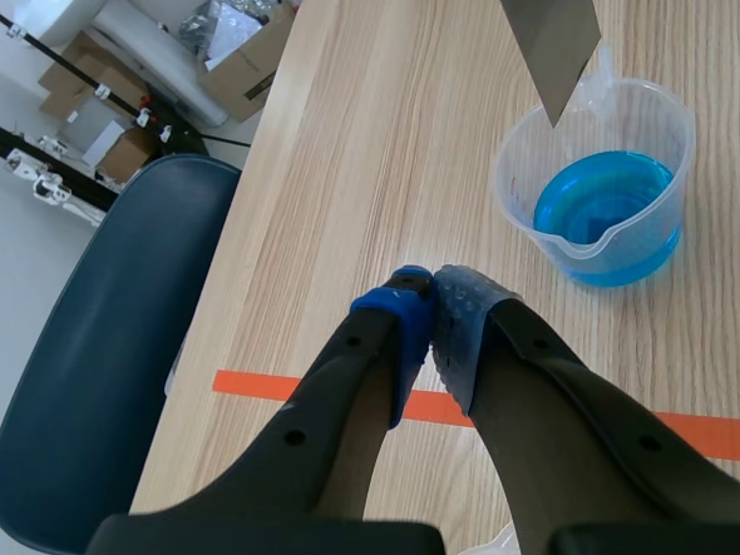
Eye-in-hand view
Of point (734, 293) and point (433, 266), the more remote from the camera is point (433, 266).
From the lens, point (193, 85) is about 84.5 inches away.
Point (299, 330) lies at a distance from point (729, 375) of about 11.8 inches.
